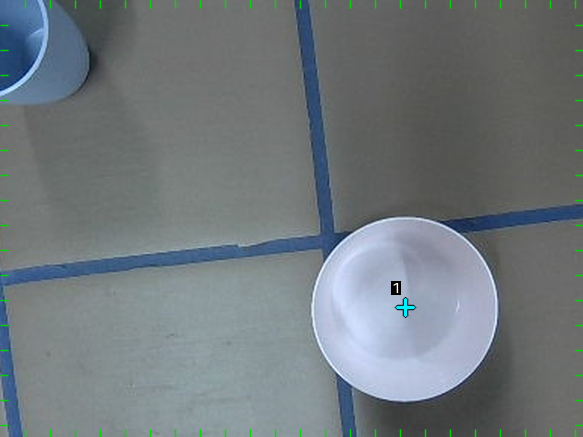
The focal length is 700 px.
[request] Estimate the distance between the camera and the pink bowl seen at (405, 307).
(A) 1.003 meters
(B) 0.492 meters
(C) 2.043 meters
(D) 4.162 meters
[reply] B
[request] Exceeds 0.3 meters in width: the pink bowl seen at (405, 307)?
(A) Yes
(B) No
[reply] B
